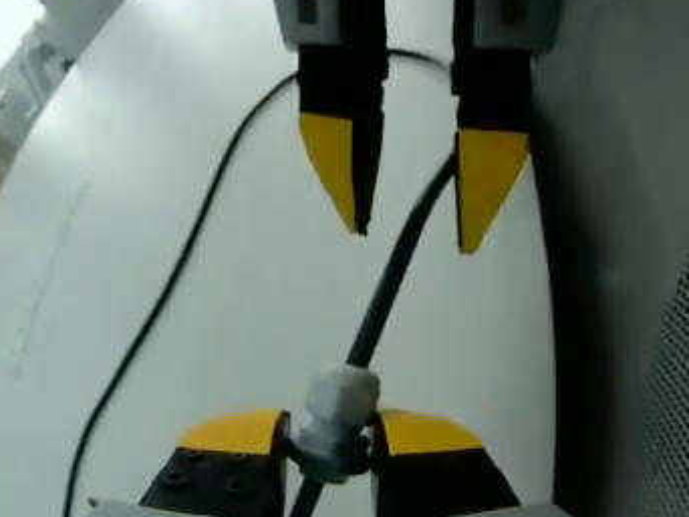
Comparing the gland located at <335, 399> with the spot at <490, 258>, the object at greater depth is the spot at <490, 258>.
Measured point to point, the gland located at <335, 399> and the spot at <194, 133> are 41.2 cm apart.
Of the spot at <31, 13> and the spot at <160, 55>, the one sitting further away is the spot at <31, 13>.
